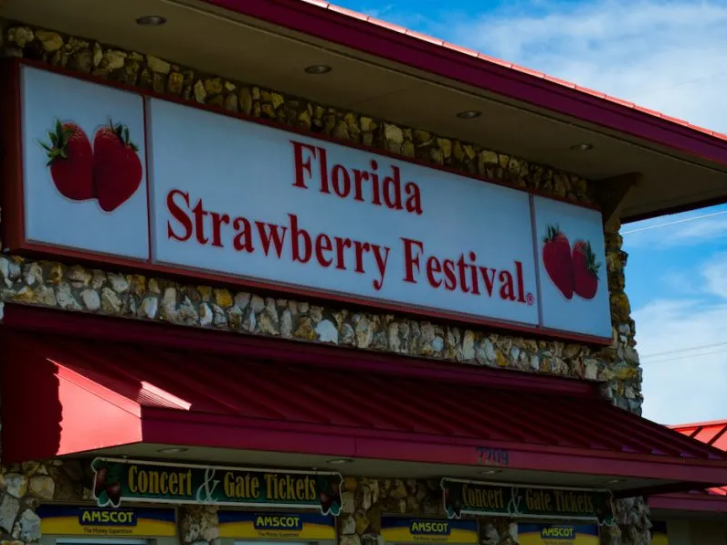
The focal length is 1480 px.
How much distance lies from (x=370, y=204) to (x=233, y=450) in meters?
3.61

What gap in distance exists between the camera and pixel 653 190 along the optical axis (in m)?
16.9

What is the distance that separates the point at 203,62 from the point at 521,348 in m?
4.74

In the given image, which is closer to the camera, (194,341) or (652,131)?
(194,341)

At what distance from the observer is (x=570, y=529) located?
1517cm

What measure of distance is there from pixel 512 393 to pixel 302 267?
10.3 ft

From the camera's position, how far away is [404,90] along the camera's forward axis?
43.6 feet

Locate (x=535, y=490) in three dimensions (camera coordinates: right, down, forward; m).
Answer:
(1.70, 2.16, 14.64)

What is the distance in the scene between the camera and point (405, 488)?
13.4 meters

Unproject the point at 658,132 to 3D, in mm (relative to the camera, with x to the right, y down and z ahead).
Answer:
(2973, -1411, 14981)

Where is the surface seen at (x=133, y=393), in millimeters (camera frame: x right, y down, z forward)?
(-1535, 806, 9885)

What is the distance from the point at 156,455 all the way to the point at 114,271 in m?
1.50

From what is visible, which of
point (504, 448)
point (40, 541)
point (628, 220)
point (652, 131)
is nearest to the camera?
point (40, 541)

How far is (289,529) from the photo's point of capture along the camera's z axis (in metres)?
12.2

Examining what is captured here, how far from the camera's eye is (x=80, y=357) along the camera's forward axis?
1050 centimetres

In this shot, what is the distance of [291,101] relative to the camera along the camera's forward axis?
520 inches

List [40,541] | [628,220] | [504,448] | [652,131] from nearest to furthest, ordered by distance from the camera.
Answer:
1. [40,541]
2. [504,448]
3. [652,131]
4. [628,220]

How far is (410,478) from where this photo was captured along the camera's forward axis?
1346cm

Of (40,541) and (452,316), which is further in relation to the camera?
(452,316)

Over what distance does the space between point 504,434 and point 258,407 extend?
2883mm

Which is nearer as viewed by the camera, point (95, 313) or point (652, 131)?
point (95, 313)

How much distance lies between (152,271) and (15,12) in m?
2.21

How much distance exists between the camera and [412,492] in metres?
13.5
